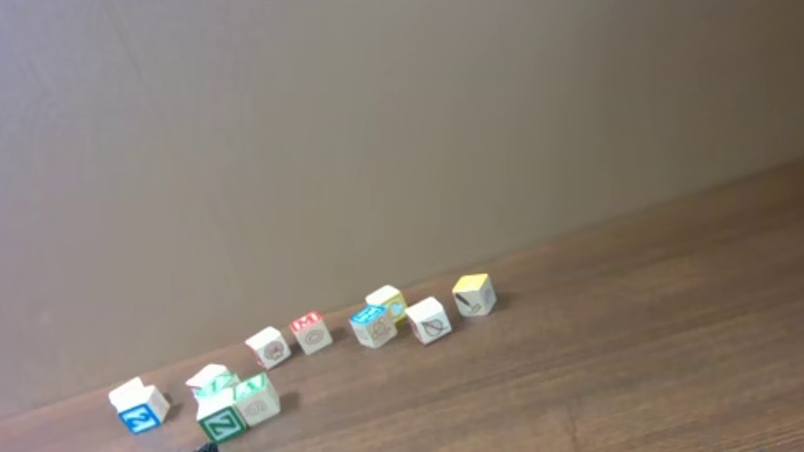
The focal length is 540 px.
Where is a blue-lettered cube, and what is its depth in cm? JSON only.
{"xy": [141, 404], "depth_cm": 51.8}
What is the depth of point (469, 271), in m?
0.62
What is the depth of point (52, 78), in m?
0.51
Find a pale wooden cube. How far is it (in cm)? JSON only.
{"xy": [430, 324], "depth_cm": 50.5}
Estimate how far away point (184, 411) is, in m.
0.54
